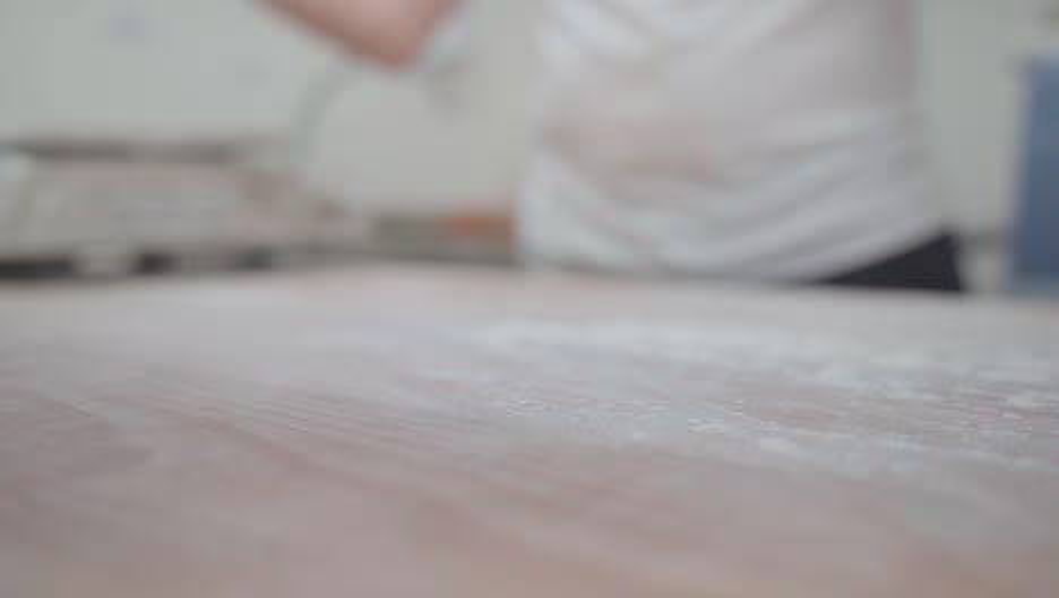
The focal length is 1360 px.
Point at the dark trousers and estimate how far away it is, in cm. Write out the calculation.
Position in the image: (910, 270)
Endpoints: (818, 282), (958, 261)
Span in pixels = sqrt((958 - 818)^2 + (282 - 261)^2) = 142 px
Real span: about 13.0 cm
Distance = focal length * real span / span in pixels = 1360 * 13.0 / 142 = 124.5 cm
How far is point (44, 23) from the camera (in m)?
1.523
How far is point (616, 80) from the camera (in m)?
1.352
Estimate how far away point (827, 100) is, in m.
1.260
